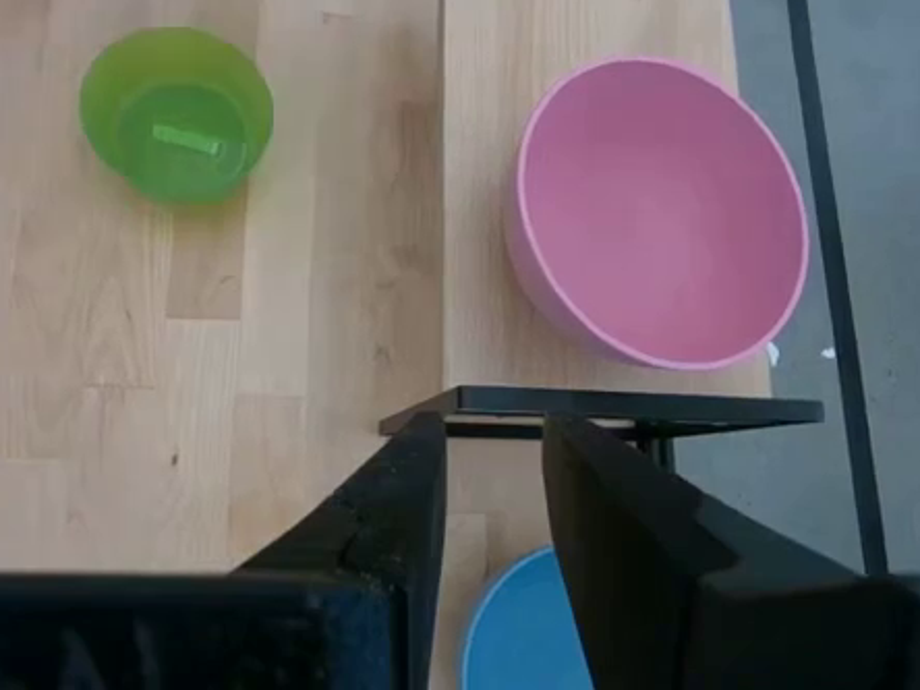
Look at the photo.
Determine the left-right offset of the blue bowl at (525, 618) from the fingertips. 0.058 m right, roughly.
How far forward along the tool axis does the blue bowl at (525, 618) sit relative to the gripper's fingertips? 0.253 m along the approach axis.
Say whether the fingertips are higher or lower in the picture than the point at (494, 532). In the picture, the fingertips appear higher than the point at (494, 532).
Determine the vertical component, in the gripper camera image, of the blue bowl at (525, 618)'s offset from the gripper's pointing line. That's 0.283 m down, gripper frame.
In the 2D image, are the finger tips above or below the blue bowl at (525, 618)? The finger tips appear above the blue bowl at (525, 618) in the 2D image.
